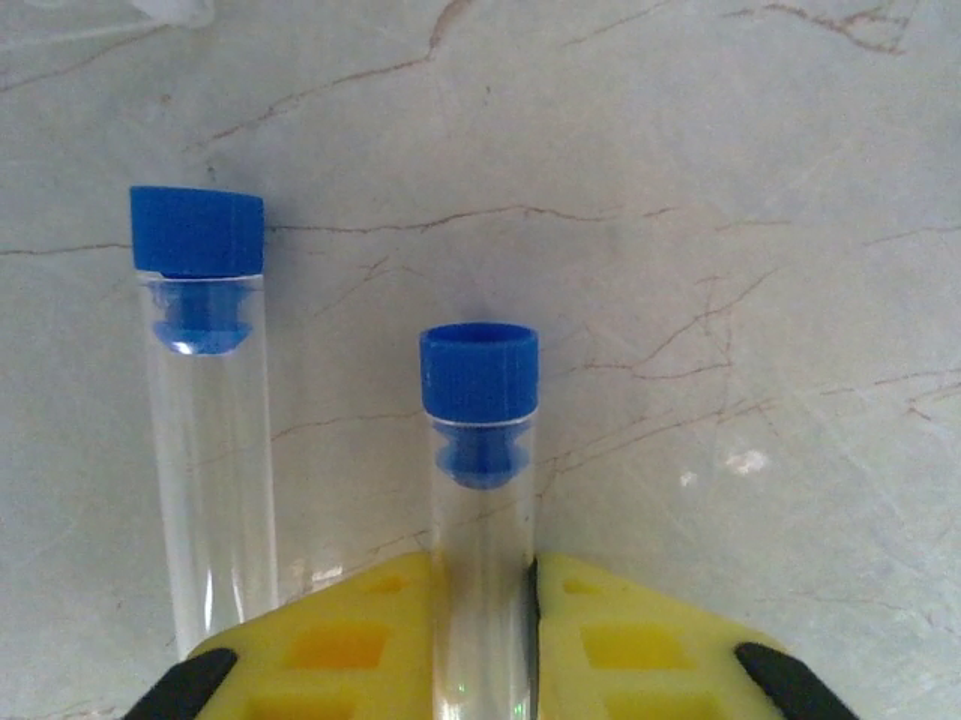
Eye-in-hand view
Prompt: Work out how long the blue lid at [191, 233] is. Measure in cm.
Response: 1.5 cm

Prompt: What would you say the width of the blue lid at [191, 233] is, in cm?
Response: 1.0 cm

